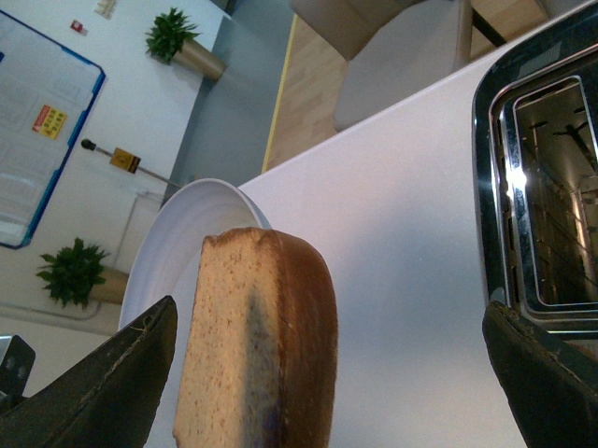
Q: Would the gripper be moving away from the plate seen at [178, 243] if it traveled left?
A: No
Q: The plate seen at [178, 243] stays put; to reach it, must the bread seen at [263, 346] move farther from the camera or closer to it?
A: Farther
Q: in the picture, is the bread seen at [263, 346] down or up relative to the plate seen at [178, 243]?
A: Down
